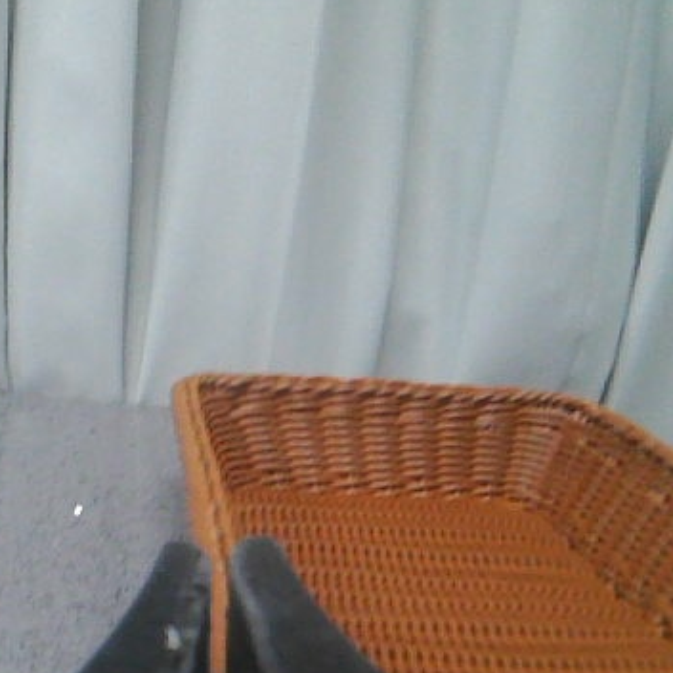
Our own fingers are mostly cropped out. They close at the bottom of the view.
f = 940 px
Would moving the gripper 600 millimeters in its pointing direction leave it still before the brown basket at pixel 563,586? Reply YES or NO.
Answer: NO
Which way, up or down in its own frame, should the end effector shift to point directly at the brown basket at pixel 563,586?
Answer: It's down.
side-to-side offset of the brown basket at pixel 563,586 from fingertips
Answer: Looks like 6.3 inches right.
